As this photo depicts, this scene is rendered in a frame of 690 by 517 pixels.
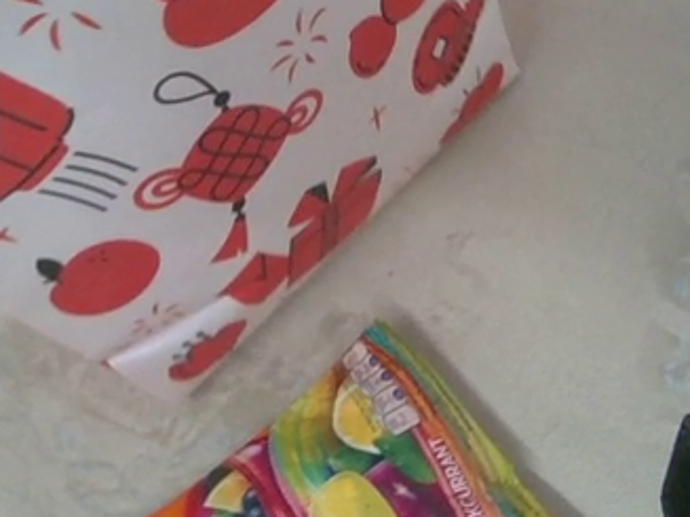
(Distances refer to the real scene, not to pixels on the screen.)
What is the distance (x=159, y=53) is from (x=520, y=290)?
0.620 feet

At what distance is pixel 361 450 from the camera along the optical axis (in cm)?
29.9

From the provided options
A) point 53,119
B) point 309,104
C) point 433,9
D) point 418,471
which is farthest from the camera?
point 418,471

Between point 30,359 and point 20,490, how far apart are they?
6.1 centimetres

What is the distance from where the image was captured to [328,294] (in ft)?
1.18

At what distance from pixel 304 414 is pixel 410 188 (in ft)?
0.35

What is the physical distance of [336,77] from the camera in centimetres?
25.2

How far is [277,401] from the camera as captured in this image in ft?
1.15

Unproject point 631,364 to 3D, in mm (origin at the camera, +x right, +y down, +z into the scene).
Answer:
(101, 37, 312)

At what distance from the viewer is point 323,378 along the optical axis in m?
0.33

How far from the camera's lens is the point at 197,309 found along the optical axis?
296mm

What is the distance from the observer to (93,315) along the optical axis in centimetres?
26.9

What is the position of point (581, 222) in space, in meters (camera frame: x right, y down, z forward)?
(0.092, -0.015, 0.337)

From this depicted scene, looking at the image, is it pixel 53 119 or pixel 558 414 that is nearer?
pixel 53 119

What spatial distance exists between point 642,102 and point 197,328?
0.658 ft

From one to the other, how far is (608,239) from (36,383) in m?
0.26

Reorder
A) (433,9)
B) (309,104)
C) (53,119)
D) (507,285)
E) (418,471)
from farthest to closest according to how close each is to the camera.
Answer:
(507,285) > (418,471) > (433,9) > (309,104) > (53,119)

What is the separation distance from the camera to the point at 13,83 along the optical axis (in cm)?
17.8

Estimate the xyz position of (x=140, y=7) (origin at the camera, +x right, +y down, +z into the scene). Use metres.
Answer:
(-0.047, -0.057, 0.182)

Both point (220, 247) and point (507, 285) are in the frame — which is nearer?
point (220, 247)

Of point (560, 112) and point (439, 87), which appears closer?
point (439, 87)

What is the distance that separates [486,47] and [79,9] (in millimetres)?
190

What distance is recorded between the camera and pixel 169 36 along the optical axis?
194mm
